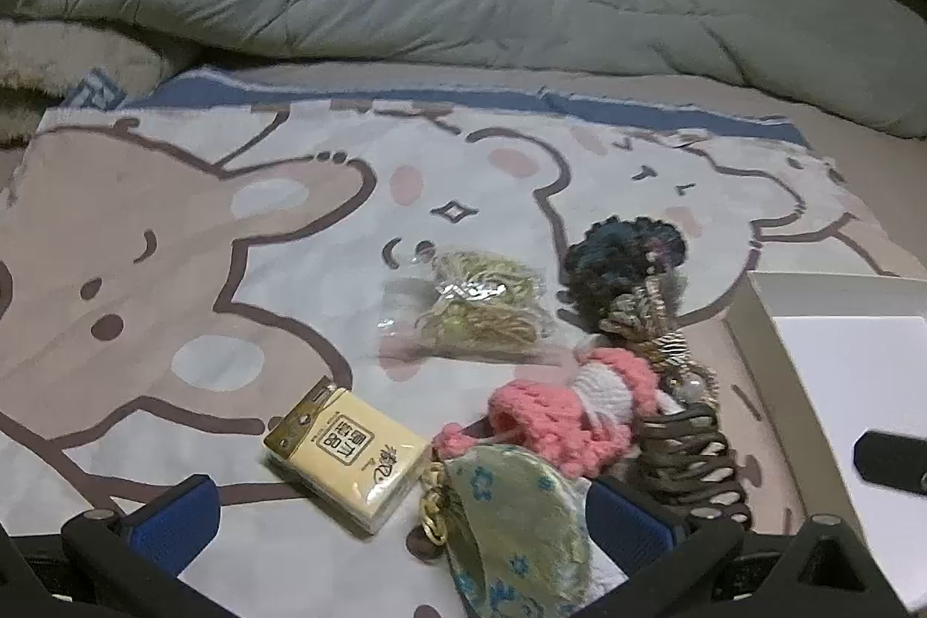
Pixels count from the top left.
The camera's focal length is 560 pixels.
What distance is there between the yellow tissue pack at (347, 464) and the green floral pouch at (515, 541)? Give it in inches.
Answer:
about 3.8 in
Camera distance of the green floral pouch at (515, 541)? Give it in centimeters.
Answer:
about 22.0 cm
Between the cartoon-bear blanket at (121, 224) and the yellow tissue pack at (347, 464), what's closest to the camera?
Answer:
the yellow tissue pack
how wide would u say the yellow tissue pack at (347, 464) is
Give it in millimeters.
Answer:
about 76 mm
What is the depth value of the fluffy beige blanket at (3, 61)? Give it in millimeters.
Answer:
about 450 mm
